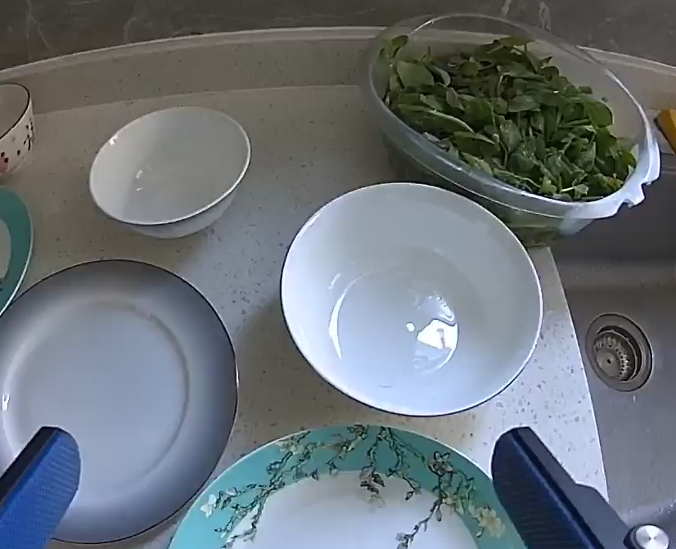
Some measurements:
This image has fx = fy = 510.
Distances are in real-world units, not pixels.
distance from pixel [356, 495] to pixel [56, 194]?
37.4 cm
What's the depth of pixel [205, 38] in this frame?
47.0 cm
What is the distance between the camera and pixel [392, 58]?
43.3 cm
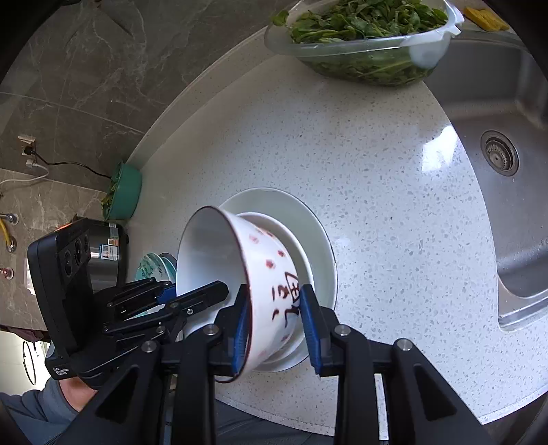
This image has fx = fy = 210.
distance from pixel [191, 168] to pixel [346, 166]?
28.2 cm
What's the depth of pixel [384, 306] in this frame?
15.0 cm
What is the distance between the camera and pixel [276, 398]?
19.0 cm
